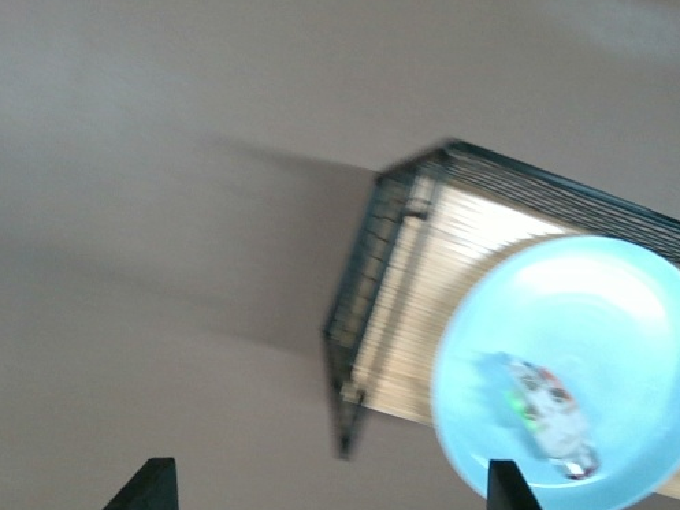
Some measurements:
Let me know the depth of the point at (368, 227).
It's about 47.7 centimetres away.
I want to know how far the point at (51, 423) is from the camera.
It's roughly 48.9 centimetres from the lens.
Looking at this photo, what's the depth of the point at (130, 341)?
Depth: 48.5 centimetres.
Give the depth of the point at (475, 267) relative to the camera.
It's roughly 32.8 centimetres from the lens.
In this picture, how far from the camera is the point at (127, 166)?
Roughly 47.0 centimetres.
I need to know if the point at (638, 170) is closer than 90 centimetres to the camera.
Yes
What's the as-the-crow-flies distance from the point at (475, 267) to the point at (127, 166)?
Best guess: 31.4 centimetres.
